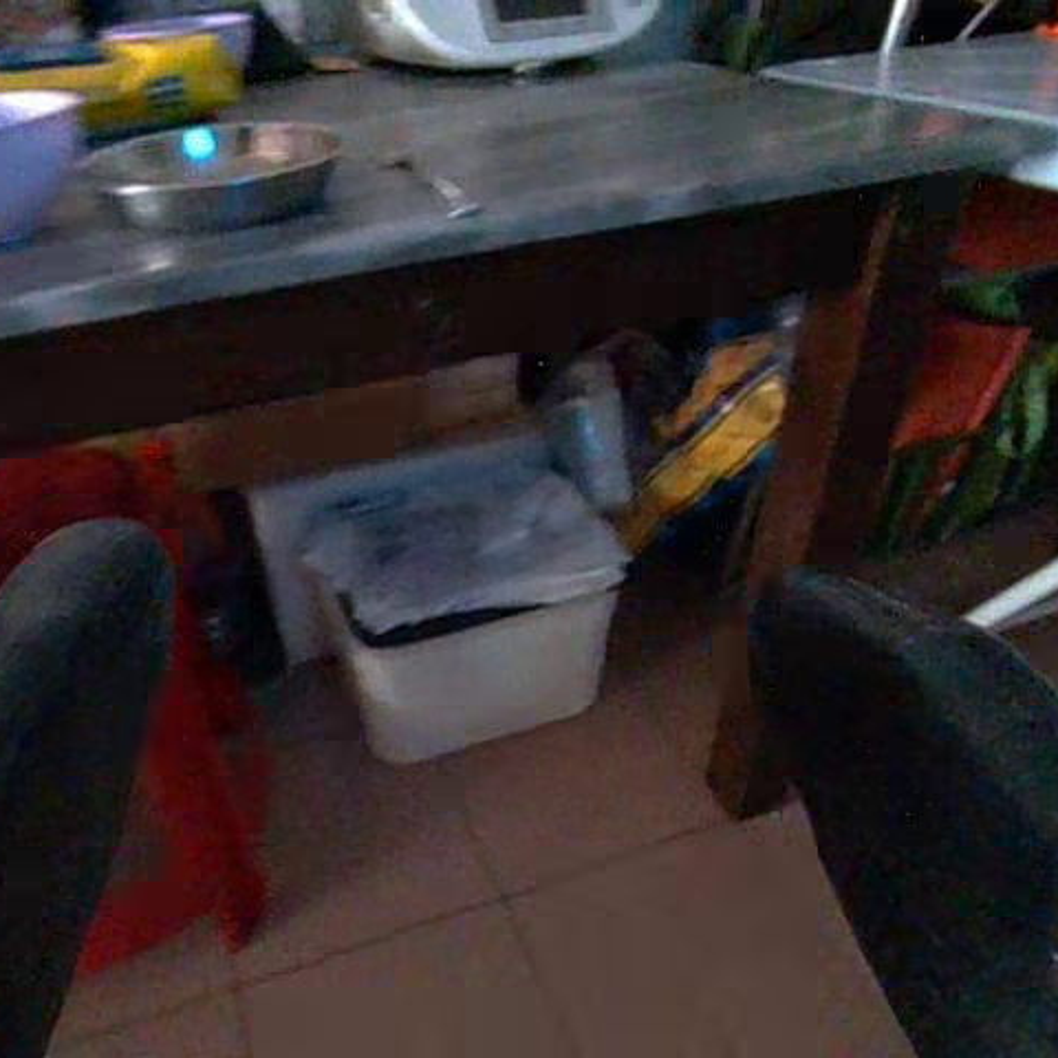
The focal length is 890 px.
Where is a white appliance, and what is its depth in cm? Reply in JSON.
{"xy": [455, 34], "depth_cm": 81.0}
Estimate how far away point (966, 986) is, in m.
0.066
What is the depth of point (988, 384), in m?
1.133
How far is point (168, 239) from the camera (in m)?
0.483
